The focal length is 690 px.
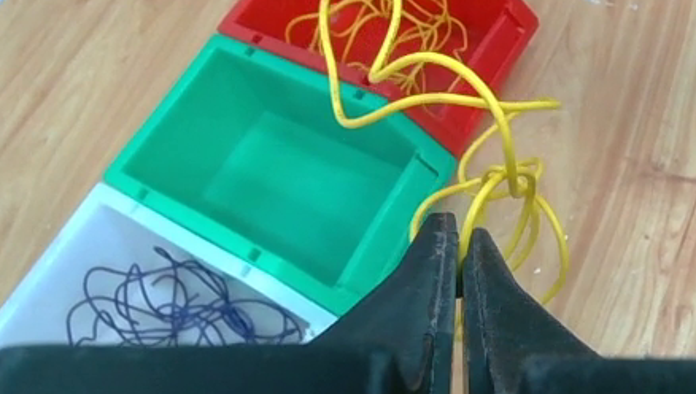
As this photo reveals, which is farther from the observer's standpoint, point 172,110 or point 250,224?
point 250,224

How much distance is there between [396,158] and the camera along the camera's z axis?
459 mm

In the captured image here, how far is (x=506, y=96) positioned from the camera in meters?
0.475

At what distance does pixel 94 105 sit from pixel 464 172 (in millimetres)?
317

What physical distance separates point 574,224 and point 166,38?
376mm

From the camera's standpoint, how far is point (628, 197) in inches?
16.43

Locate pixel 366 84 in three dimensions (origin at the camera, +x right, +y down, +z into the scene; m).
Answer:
(0.012, -0.068, 0.419)

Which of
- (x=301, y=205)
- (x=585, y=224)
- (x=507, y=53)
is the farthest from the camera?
(x=301, y=205)

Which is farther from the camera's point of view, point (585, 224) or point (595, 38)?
point (595, 38)

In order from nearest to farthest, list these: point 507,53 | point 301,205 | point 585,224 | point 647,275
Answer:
point 647,275, point 585,224, point 507,53, point 301,205

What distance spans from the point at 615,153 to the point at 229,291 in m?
0.269

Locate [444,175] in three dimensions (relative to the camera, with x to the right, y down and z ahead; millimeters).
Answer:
(61, -14, 428)

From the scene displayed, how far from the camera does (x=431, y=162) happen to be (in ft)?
1.394

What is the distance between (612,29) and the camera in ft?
1.541

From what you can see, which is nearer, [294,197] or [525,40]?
[525,40]

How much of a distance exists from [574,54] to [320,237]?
0.725 feet

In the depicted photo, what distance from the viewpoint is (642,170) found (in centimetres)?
42.1

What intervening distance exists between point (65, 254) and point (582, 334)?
31.0 cm

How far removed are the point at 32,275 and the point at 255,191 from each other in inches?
5.67

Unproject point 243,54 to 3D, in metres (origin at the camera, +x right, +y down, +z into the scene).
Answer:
(-0.066, -0.094, 0.461)

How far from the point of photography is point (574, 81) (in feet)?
1.519

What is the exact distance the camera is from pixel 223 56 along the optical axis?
1.557 ft

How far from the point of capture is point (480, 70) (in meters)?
0.441
